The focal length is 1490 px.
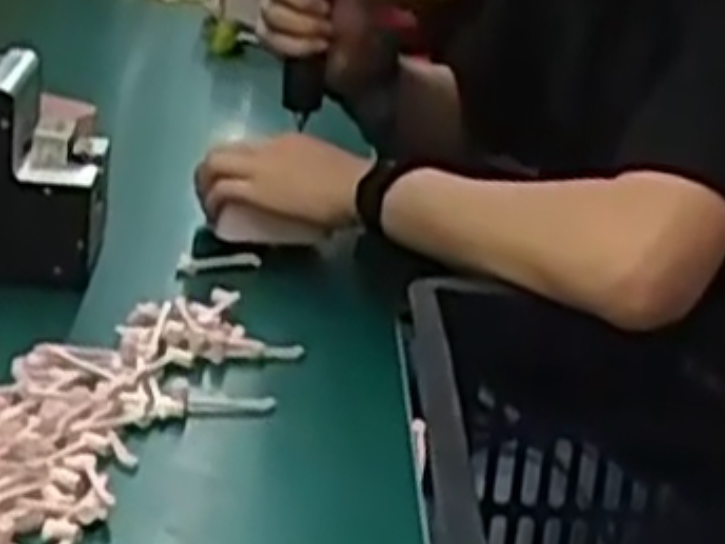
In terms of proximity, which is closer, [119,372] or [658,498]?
[119,372]

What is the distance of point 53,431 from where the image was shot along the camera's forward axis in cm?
85.0

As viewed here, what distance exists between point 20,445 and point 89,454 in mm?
38

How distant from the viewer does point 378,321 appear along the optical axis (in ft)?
3.468

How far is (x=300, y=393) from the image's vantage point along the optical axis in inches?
37.99

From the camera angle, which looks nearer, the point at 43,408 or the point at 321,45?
the point at 43,408

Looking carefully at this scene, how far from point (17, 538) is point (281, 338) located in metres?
0.304

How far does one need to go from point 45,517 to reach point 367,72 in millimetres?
619

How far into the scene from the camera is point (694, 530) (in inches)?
48.50

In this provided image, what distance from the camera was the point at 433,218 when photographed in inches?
38.77

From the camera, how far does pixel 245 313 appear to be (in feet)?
3.385

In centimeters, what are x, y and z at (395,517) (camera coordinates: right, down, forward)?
(1.9, 14.0, 85.4)

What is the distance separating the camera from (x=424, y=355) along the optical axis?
90.9 cm

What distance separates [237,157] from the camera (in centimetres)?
112.6

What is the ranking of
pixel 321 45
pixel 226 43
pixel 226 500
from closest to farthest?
pixel 226 500 < pixel 321 45 < pixel 226 43

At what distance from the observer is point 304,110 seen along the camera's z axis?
125.8 centimetres

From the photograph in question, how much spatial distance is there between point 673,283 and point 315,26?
1.338 ft

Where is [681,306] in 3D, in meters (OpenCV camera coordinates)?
(0.202, 0.022, 0.944)

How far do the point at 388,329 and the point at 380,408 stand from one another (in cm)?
8.3

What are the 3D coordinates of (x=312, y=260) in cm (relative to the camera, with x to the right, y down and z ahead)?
(-3.9, -0.9, 116.8)

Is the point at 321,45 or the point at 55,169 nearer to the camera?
the point at 55,169

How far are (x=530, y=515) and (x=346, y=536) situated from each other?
0.780 ft

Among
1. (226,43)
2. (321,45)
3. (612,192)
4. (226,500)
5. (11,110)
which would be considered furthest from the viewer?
(226,43)
